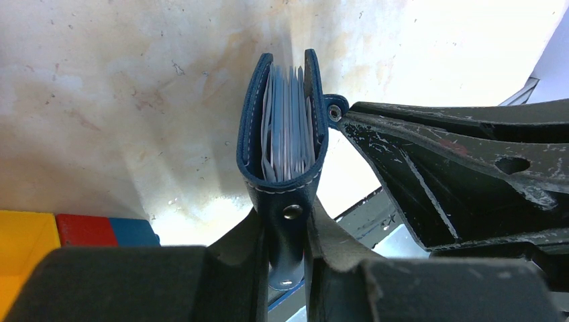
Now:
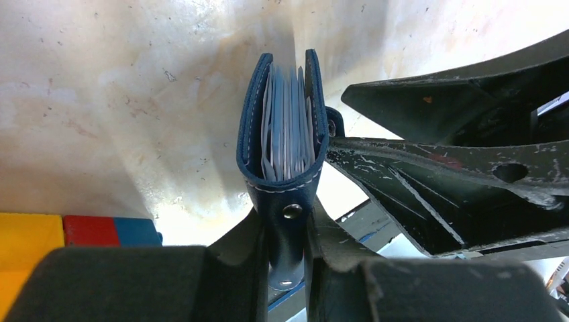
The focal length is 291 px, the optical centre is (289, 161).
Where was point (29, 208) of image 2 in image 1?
[19, 205]
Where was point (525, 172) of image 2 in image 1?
[526, 166]
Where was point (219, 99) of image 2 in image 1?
[223, 96]
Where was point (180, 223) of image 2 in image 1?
[176, 225]
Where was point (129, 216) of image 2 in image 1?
[125, 216]
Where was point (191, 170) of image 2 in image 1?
[191, 168]
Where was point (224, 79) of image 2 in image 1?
[230, 76]
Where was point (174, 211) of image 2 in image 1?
[171, 212]
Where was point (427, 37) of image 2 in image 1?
[415, 47]
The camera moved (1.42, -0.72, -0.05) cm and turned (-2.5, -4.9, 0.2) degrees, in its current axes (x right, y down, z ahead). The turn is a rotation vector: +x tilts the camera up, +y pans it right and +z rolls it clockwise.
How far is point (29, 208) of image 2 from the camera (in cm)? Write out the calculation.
Match in image 1: (19, 205)
Lens distortion: small
Without the rotation = (19, 205) rotated by (2.5, 4.9, -0.2) degrees = (63, 190)
Parallax in x = 63 - 29 = 34 px
Pixels from centre = 63 - 289 = -226 px
Depth = (focal length * move right - pixels from centre * move ahead) / parallax = (291 * 1.42 - (-226) * (-0.05)) / 34 = (413.22 - 11.3) / 34 = 401.92 / 34 = 11.8 cm
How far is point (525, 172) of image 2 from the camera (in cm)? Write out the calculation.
Match in image 1: (526, 166)
Lens distortion: small
Without the rotation = (526, 166) rotated by (2.5, 4.9, -0.2) degrees = (571, 152)
Parallax in x = 571 - 525 = 46 px
Pixels from centre = 571 - 289 = 282 px
Depth = (focal length * move right - pixels from centre * move ahead) / parallax = (291 * 1.42 - 282 * (-0.05)) / 46 = (413.22 - (-14.1)) / 46 = 427.32 / 46 = 9.3 cm
